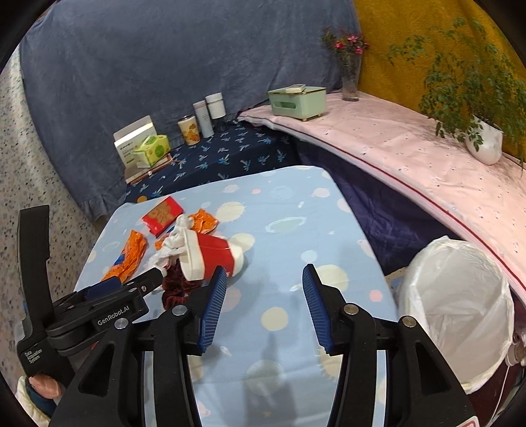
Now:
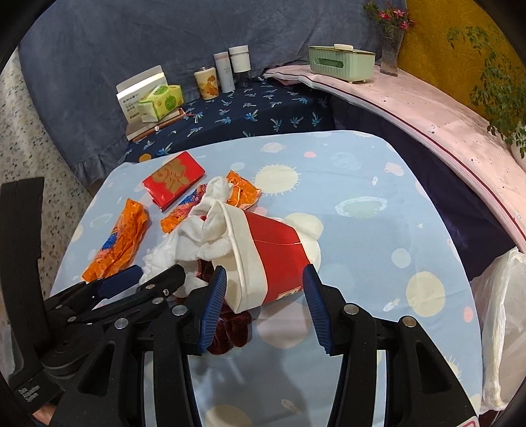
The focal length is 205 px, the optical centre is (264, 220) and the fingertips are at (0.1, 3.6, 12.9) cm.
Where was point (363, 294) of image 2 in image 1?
[275, 281]
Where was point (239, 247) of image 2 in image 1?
[189, 248]
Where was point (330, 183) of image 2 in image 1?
[266, 211]
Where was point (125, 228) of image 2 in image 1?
[131, 249]
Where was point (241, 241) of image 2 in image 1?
[191, 247]
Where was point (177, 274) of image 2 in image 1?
[154, 275]
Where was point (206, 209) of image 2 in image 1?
[176, 232]
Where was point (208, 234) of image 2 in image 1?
[175, 243]
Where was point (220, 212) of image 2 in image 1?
[182, 232]
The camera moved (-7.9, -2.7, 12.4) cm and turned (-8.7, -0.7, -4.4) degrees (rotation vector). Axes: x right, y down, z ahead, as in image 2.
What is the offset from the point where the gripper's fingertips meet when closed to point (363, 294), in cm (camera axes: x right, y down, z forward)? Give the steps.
In image 1: (275, 281)
Lens distortion: too large to triangulate
Estimated depth ≈ 16.8 cm
Right of the camera ≈ 9.3 cm
Down from the camera ≈ 6.9 cm
From the fingertips = (right, down, depth) - fingertips = (9.3, 6.9, 16.8) - (0.1, 3.6, 12.9) = (9.2, 3.3, 3.9) cm
Between the fingers? no
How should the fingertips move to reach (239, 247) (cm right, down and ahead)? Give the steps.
In image 1: (189, 248)
Lens distortion: too large to triangulate
Estimated depth ≈ 12.9 cm
Right of the camera = (x - centre x) * depth / focal length = (239 - 264) * 12.9 / 205 = -1.6 cm
Down from the camera = (y - centre y) * depth / focal length = (247 - 220) * 12.9 / 205 = 1.7 cm
From the fingertips = (right, down, depth) - fingertips = (-1.6, 1.7, 12.9) - (0.1, 3.6, 12.9) = (-1.7, -1.9, 0.0) cm
Between the fingers? no
